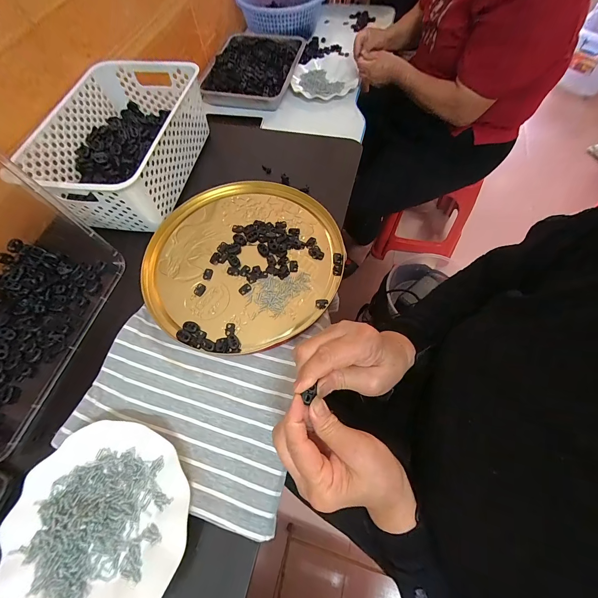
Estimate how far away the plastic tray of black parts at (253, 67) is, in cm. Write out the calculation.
Endpoints: (204, 101), (305, 41)
Real size ≈ 33.4 cm
Size in the image = √((305 - 204)² + (101 - 41)²) = 117 px
Focal length ≈ 300 px
Depth = focal length · real size / size in the image = 300 · 33.4 / 117 = 85.6 cm
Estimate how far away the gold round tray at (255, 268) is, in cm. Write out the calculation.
Endpoints: (141, 266), (343, 266)
Real size ≈ 30.5 cm
Size in the image = 343 - 141 = 202 px
Depth = focal length · real size / size in the image = 300 · 30.5 / 202 = 45.3 cm
